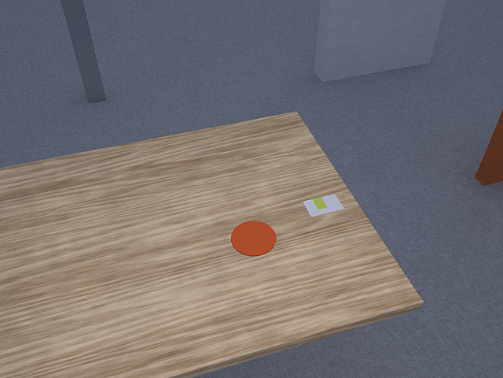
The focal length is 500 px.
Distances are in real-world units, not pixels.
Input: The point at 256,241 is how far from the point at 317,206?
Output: 0.185 m
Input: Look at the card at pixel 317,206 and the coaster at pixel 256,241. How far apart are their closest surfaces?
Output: 0.101 m
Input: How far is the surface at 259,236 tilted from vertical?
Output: 90°
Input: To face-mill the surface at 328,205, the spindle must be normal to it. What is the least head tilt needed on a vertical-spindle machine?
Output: 0°
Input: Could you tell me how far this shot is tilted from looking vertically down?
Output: 46°
